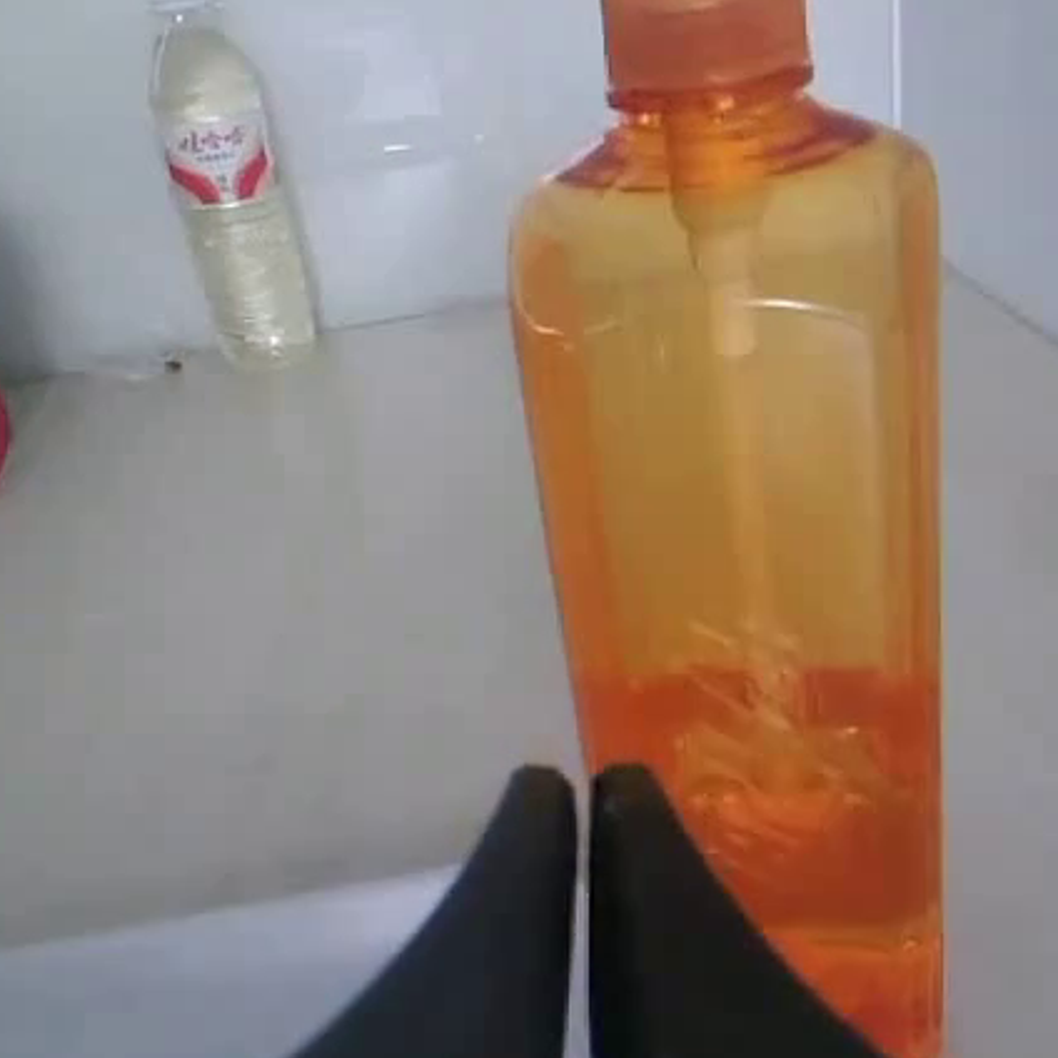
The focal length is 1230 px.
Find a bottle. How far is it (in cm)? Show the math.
Pixel: (208, 101)
Edges: (173, 181), (272, 156)
Span in pixels = √((272 - 173)² + (181 - 156)²) = 102 px
Real span ≈ 6.0 cm
Distance from the camera = focal length × real span / span in pixels = 1230 × 6.0 / 102 = 72.4 cm
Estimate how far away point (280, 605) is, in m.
0.520
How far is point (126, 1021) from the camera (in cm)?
32.7
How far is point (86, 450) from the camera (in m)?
0.699
